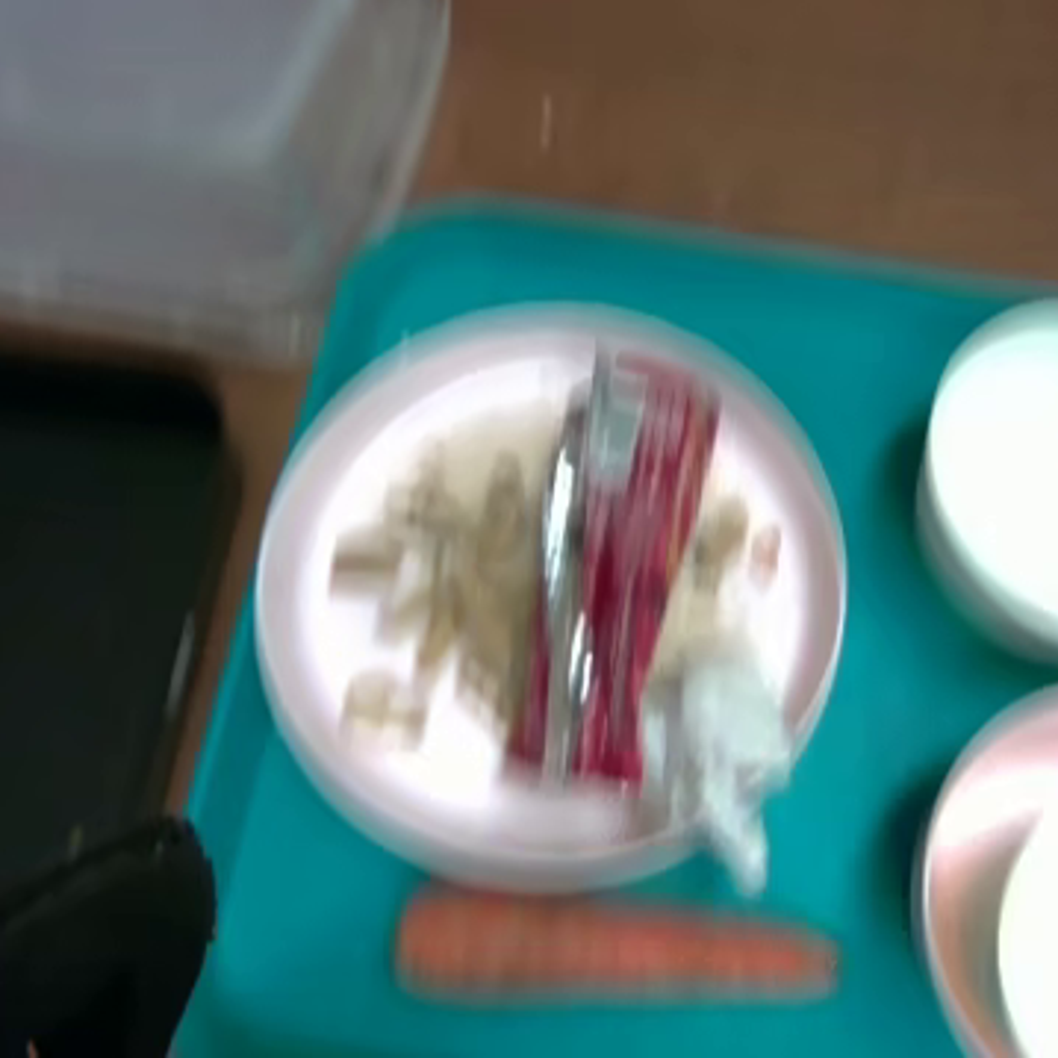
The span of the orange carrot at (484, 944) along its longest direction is 0.126m.
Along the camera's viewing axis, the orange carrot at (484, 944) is 0.259m out.
